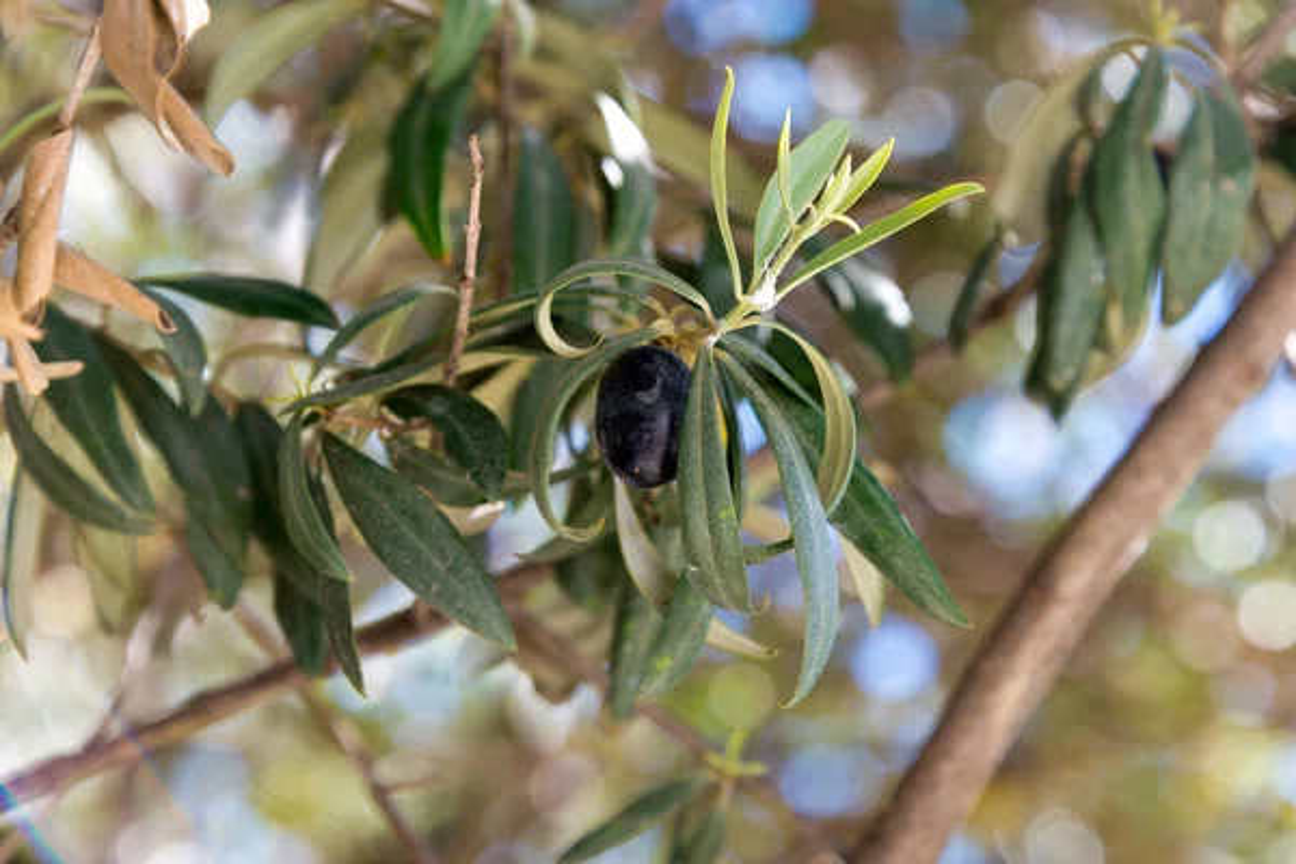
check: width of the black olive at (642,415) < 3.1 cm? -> Yes
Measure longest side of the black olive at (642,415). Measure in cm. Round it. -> About 2 cm, I think.
